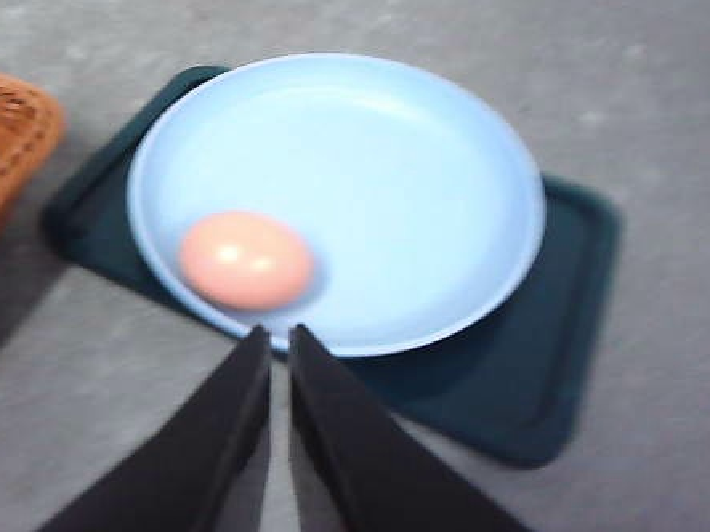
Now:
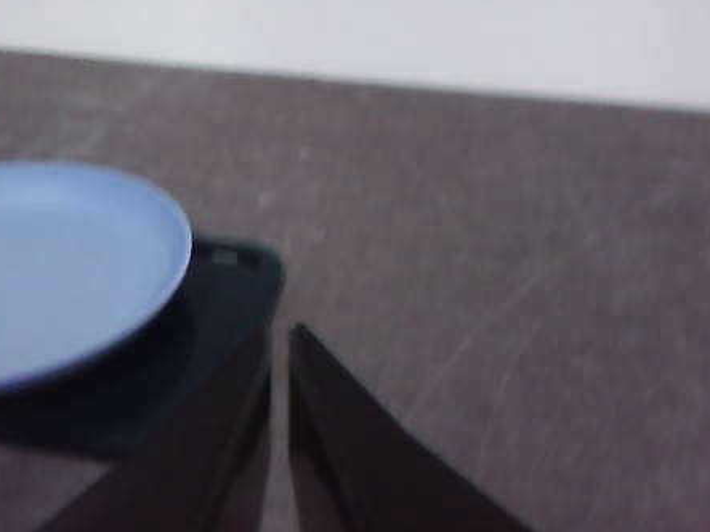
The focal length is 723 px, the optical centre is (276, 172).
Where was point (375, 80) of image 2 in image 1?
out of view
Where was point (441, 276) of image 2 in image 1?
out of view
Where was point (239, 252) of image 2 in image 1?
[574, 202]
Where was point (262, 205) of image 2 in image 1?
[589, 127]
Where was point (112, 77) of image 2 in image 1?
out of view
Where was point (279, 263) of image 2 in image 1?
[617, 222]
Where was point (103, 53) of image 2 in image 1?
out of view
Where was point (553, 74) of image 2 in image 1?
out of view
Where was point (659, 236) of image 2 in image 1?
out of view
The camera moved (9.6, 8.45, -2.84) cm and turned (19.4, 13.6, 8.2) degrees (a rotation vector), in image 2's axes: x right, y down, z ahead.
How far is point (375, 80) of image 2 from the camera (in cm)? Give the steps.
Match in image 1: out of view, so can't triangulate
Depth ≈ 73.7 cm
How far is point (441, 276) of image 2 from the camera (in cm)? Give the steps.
Match in image 1: out of view, so can't triangulate
Depth ≈ 41.8 cm
